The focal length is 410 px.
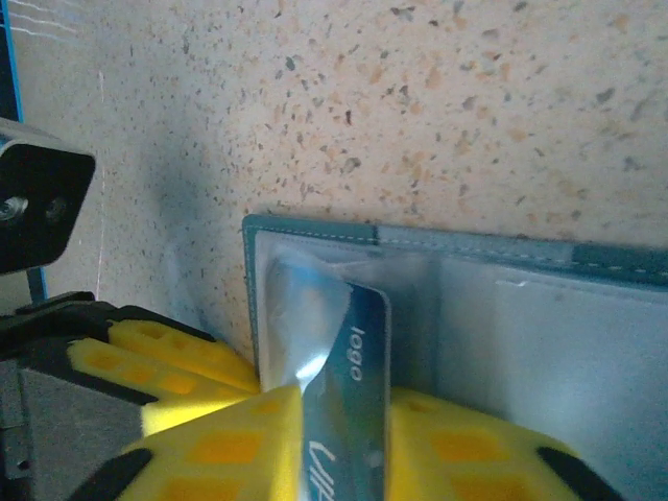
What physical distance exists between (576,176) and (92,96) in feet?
0.978

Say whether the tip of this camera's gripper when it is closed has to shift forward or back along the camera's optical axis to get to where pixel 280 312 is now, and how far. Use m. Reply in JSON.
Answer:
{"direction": "forward", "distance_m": 0.023}

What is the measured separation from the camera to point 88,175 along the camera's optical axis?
0.458 ft

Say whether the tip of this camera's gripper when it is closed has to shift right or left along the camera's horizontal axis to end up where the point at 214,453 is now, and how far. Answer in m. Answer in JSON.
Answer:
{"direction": "left", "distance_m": 0.021}

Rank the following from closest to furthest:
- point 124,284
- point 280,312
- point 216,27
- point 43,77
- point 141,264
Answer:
point 280,312 → point 216,27 → point 141,264 → point 124,284 → point 43,77

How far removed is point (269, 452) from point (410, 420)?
26 mm

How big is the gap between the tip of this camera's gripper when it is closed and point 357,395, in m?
0.005

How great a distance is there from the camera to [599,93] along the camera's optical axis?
0.064 m

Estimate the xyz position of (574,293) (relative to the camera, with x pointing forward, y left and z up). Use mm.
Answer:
(69, -41, -7)

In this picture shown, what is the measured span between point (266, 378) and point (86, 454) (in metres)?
0.051

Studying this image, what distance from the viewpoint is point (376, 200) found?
0.100m

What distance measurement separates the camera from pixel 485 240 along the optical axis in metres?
0.080

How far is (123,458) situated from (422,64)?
91 millimetres

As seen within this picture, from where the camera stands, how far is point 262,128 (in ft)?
0.431

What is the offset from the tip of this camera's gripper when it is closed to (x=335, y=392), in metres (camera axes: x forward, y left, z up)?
(0.004, 0.001, 0.002)

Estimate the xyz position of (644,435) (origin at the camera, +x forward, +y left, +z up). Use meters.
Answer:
(0.064, -0.049, -0.029)

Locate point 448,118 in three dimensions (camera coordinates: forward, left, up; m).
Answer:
(0.084, -0.023, 0.028)

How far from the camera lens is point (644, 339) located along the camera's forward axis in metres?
0.062

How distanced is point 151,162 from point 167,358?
10.9 centimetres

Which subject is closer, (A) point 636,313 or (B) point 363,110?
(A) point 636,313

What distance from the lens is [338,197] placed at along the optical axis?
0.360 ft

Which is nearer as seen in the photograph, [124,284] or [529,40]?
[529,40]

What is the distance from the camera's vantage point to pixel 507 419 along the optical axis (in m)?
0.080

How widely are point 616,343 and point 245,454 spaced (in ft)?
0.202

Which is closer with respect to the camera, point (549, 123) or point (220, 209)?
point (549, 123)

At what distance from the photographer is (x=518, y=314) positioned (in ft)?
0.251

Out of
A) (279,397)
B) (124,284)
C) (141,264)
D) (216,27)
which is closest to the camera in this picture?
(279,397)
